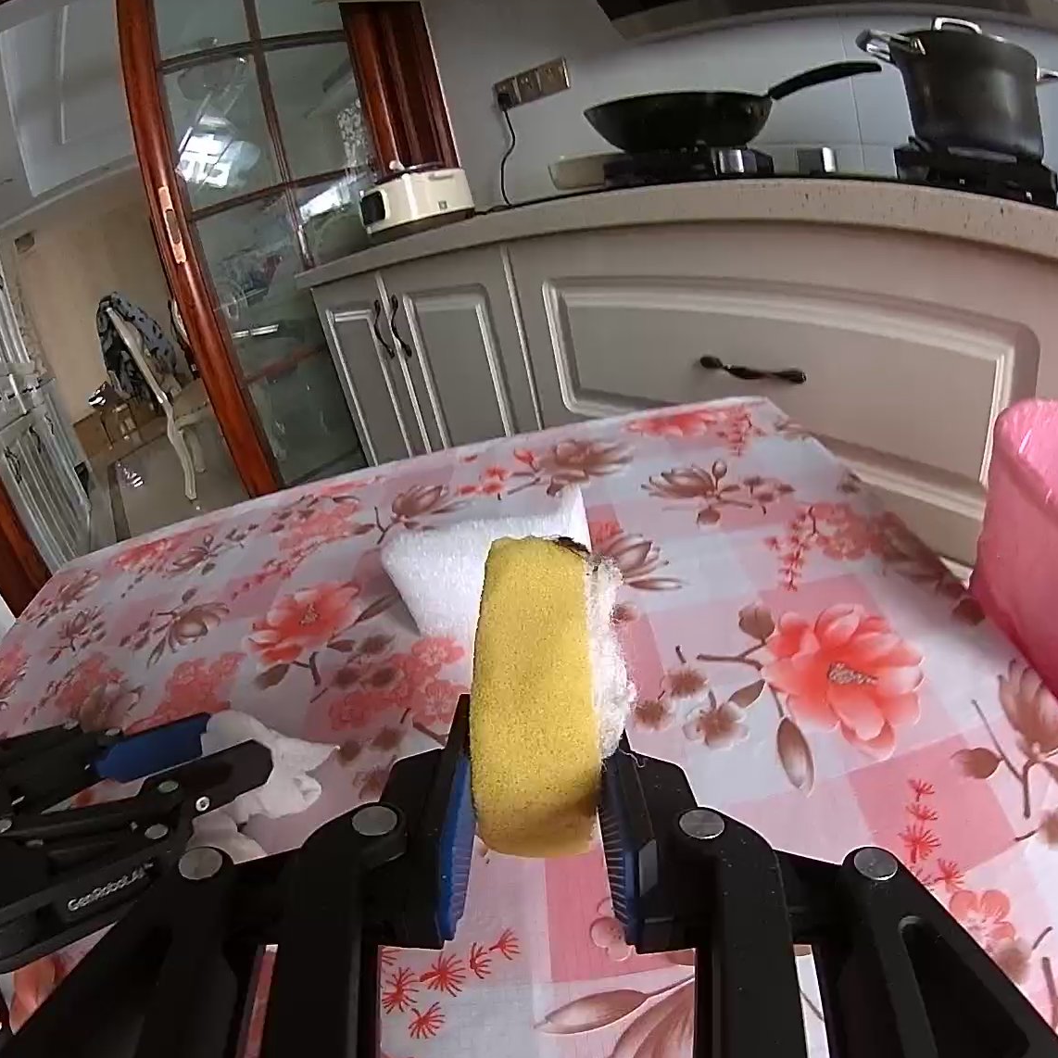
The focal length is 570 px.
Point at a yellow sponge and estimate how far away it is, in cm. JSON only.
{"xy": [532, 722], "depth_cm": 9.8}
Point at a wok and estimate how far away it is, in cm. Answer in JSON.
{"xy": [656, 119], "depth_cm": 61.6}
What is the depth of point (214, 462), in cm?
258.9
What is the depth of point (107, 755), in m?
0.171
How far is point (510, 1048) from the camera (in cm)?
12.8
